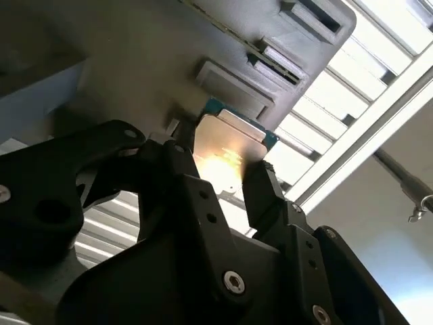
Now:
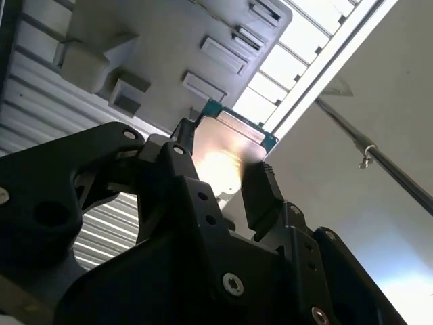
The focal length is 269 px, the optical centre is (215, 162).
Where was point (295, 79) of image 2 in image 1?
[347, 123]
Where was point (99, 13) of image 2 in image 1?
[12, 19]
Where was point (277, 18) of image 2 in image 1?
[335, 28]
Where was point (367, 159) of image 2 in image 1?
[421, 211]
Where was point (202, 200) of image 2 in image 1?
on the gripper
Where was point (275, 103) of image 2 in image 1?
[311, 157]
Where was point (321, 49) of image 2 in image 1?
[395, 77]
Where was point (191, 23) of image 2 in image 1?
[177, 36]
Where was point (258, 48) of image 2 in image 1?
[294, 80]
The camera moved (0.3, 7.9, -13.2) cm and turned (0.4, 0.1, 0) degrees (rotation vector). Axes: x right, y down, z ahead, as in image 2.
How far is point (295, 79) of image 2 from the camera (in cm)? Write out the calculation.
In image 1: (347, 123)
Lens distortion: small
Without the rotation = (347, 123) rotated by (-0.4, -0.1, 0) degrees = (346, 125)
Shift in x = 346 - 295 = 51 px
Pixels from centre = 346 - 215 = 131 px
Depth = (focal length * move right - pixels from centre * move ahead) / shift = (269 * 0.3 - 131 * (-13.2)) / 51 = (80.7 - (-1729.2)) / 51 = 1809.9 / 51 = 35.5 cm
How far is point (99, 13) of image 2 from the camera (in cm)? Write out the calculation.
In image 1: (12, 19)
Lens distortion: small
Without the rotation = (12, 19) rotated by (-0.4, -0.1, 0) degrees = (12, 21)
Shift in x = 12 - 99 = -87 px
Pixels from centre = 12 - 215 = -203 px
Depth = (focal length * move right - pixels from centre * move ahead) / shift = (269 * 0.3 - (-203) * (-13.2)) / (-87) = (80.7 - 2679.6) / (-87) = -2598.9 / (-87) = 29.9 cm
